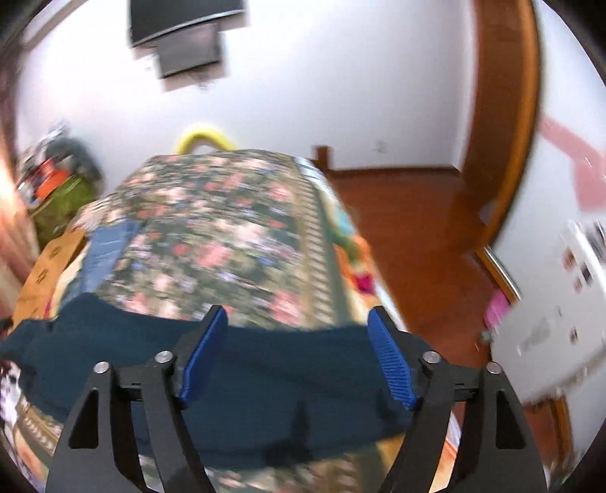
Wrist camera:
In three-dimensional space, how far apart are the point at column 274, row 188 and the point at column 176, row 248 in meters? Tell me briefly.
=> Just about 0.262 m.
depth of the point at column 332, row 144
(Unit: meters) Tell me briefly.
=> 1.526 m from the camera.
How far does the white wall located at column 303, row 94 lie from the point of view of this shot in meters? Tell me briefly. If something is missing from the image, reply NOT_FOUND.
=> 1.249 m, roughly.
